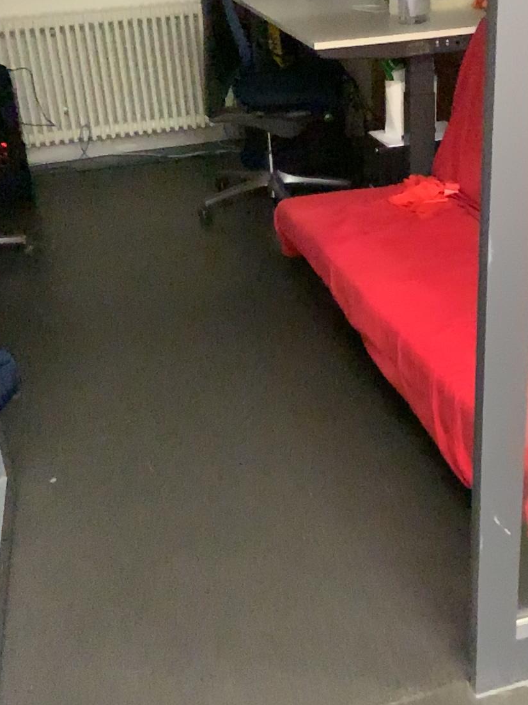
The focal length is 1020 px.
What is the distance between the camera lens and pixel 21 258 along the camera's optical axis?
410 cm

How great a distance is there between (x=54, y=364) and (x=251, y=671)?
1.53 metres

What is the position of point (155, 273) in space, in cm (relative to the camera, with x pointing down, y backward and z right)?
(-30, -386, -40)

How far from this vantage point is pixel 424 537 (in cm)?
231

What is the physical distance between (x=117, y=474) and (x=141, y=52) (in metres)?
3.00

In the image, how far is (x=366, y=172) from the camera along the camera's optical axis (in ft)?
12.5

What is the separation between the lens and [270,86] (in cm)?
437

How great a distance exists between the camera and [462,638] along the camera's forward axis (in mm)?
1954

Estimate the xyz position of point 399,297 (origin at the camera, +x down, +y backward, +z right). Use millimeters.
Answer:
(-140, -2575, 345)

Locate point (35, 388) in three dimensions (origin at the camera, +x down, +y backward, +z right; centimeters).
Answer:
(11, -312, -69)

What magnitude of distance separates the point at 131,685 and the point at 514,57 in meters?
1.34

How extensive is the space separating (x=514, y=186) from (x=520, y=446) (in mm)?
467

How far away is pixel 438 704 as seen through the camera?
1857 millimetres

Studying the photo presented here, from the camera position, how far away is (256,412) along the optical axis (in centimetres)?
287

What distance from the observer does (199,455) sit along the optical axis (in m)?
2.69

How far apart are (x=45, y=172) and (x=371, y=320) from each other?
9.48 feet

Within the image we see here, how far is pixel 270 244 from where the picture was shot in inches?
154
